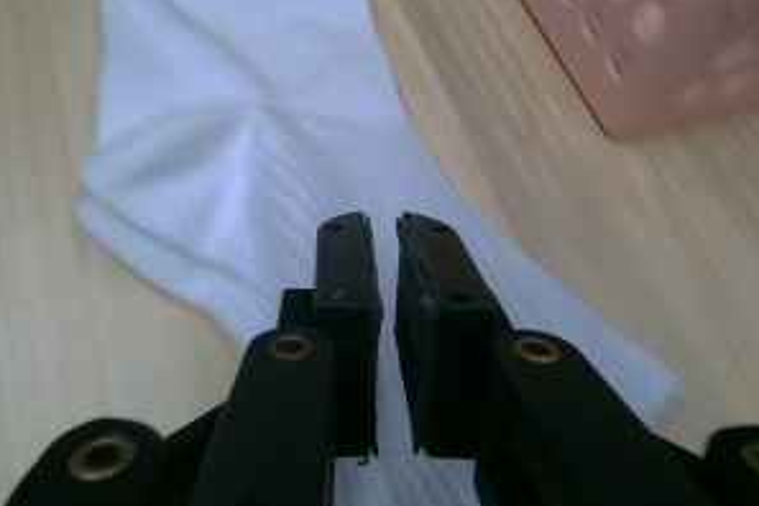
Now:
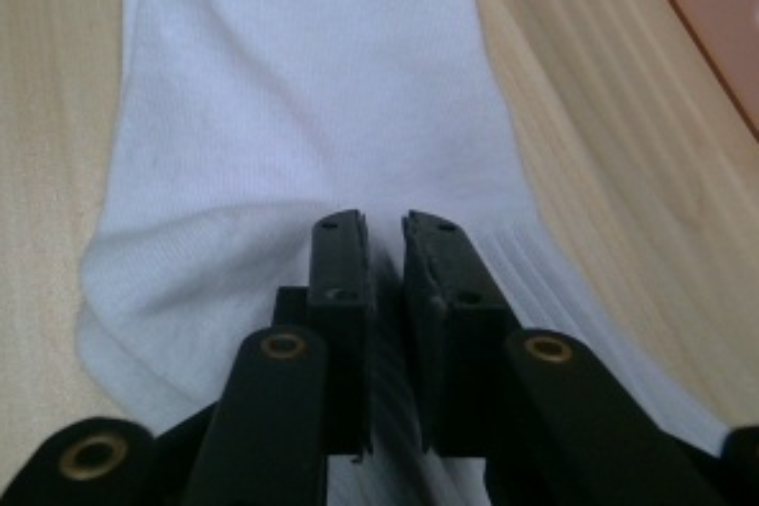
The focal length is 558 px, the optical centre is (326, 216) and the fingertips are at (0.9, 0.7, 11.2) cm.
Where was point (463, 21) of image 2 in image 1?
[357, 2]
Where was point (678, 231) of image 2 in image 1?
[511, 143]
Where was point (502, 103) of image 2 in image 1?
[385, 56]
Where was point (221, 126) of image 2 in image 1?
[179, 72]
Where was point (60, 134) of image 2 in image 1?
[52, 82]
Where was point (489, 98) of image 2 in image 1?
[376, 52]
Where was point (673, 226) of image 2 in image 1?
[507, 140]
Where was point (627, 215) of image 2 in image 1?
[475, 135]
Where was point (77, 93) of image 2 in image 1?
[66, 55]
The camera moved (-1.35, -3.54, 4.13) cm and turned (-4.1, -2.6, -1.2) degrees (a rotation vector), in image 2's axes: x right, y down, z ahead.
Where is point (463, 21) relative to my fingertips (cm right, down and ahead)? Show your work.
Match in image 1: (357, 2)
Lens distortion: small
With the camera's turn undone = (357, 2) rotated by (4.1, 2.6, 1.2) degrees = (389, -45)
Parallax in x = 389 − 463 = -74 px
Pixels from centre = 389 − 326 = 63 px
Depth = (focal length × move right − pixels from centre × move ahead) ÷ parallax = (558 × (-1.35) − 63 × 4.13) ÷ (-74) = (-753.3 − 260.19) ÷ (-74) = -1013.49 ÷ (-74) = 13.7 cm
Right of the camera = (x − centre x) × depth ÷ focal length = (463 − 326) × 13.7 ÷ 558 = 3.4 cm
Down from the camera = (y − centre y) × depth ÷ focal length = (21 − 216) × 13.7 ÷ 558 = -4.8 cm
Offset = (right, down, depth) − fingertips = (3.4, -4.8, 13.7) − (0.9, 0.7, 11.2) = (2.5, -5.5, 2.5) cm
Would the fingertips close on that exact spot? no
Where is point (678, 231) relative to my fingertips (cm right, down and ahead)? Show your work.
Match in image 1: (511, 143)
Lens distortion: small
With the camera's turn undone = (511, 143) rotated by (4.1, 2.6, 1.2) degrees = (544, 105)
Parallax in x = 544 − 678 = -134 px
Pixels from centre = 544 − 326 = 218 px
Depth = (focal length × move right − pixels from centre × move ahead) ÷ parallax = (558 × (-1.35) − 218 × 4.13) ÷ (-134) = (-753.3 − 900.34) ÷ (-134) = -1653.64 ÷ (-134) = 12.3 cm
Right of the camera = (x − centre x) × depth ÷ focal length = (678 − 326) × 12.3 ÷ 558 = 7.8 cm
Down from the camera = (y − centre y) × depth ÷ focal length = (231 − 216) × 12.3 ÷ 558 = 0.3 cm
Offset = (right, down, depth) − fingertips = (7.8, 0.3, 12.3) − (0.9, 0.7, 11.2) = (6.9, -0.4, 1.1) cm
Would the fingertips close on that exact spot? no
